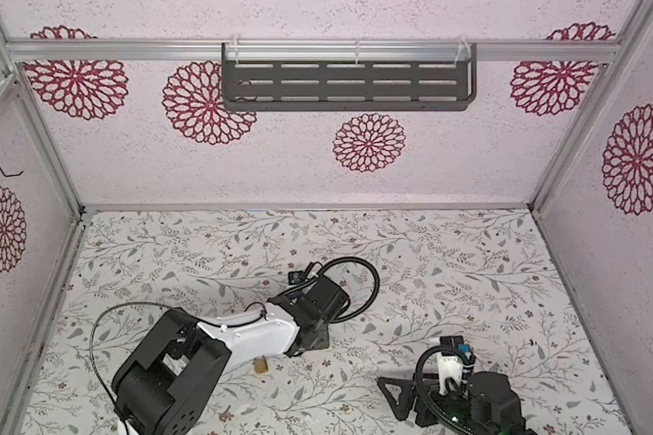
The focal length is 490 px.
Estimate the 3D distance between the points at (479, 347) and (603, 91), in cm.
58.6
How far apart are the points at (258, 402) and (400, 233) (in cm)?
54.0
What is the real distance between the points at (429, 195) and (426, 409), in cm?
66.0
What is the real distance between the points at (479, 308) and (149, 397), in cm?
77.3
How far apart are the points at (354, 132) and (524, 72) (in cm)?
36.9
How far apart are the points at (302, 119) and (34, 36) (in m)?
0.555
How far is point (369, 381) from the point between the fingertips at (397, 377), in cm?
9.2
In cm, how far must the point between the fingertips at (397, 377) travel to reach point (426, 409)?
10.9
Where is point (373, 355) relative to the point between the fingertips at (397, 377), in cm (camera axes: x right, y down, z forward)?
-2.4, -1.5, 11.0
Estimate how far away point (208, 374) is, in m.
0.523
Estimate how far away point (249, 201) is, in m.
1.271
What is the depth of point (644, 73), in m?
0.925
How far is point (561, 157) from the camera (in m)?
1.143
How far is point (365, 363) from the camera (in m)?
0.964
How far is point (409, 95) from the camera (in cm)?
95.7
